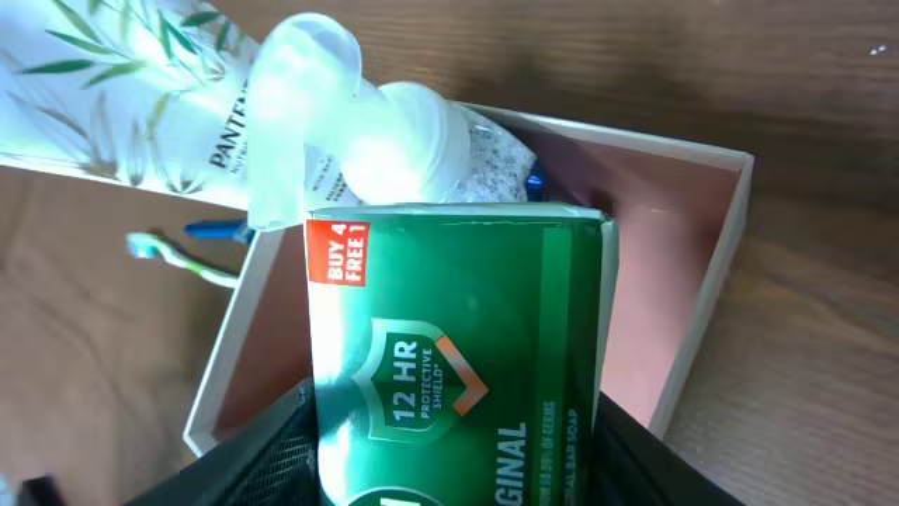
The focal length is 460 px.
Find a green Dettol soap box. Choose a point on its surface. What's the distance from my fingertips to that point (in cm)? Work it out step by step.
Where the fingertips would meet: pixel (444, 418), depth ~ 9.5 cm
Green Dettol soap box: pixel (460, 290), depth ~ 7.0 cm
Ahead = object depth - fingertip depth = 7.0 - 9.5 = -2.5 cm
Right of the fingertips ~ 0.2 cm
Down from the fingertips ~ -2.9 cm
Distance = sqrt(ahead**2 + right**2 + down**2) = sqrt((-2.5)**2 + 0.2**2 + (-2.9)**2) = 3.8 cm
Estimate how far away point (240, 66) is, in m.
0.150
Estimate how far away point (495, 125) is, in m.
0.148
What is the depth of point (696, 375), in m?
0.195
